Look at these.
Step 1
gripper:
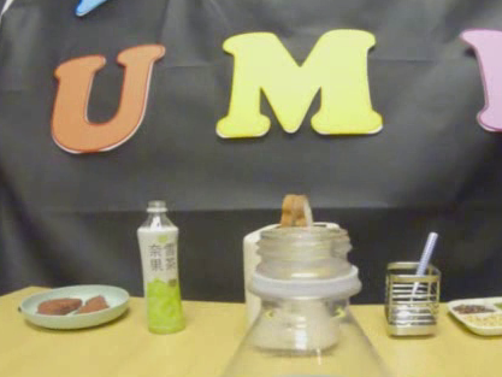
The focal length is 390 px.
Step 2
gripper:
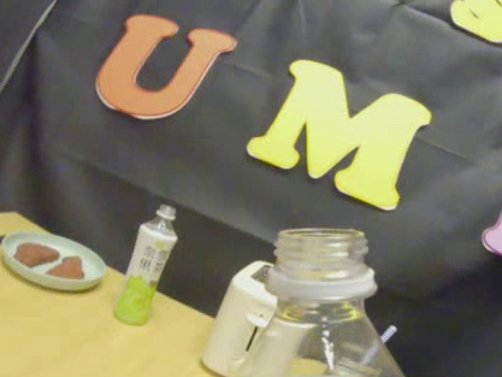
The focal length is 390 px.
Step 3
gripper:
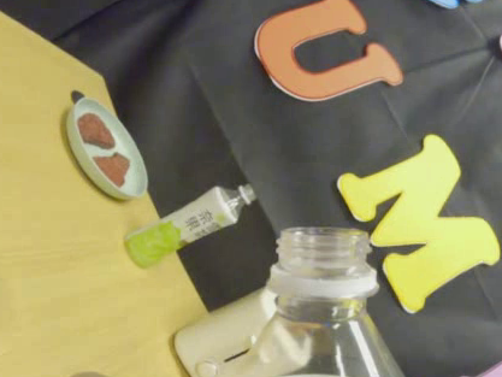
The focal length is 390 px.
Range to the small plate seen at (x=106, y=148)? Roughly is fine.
632mm
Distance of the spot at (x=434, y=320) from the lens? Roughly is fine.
702mm
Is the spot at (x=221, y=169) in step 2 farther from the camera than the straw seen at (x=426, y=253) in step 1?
Yes
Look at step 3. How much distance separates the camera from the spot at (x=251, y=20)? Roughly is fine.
827mm
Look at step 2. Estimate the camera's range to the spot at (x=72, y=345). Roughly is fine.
442mm
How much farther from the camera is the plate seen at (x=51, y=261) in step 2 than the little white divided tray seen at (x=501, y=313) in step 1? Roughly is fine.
199mm
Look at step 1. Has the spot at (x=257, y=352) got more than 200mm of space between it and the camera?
No
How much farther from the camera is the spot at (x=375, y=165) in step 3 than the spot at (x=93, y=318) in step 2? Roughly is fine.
219mm
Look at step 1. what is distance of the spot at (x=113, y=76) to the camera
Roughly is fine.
856mm
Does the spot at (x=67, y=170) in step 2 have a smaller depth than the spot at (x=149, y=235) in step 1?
No
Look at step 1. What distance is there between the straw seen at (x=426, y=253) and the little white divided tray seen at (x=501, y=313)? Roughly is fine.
163mm
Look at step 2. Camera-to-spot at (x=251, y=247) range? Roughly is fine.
765mm
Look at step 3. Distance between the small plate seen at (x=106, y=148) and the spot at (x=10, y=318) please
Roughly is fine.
400mm
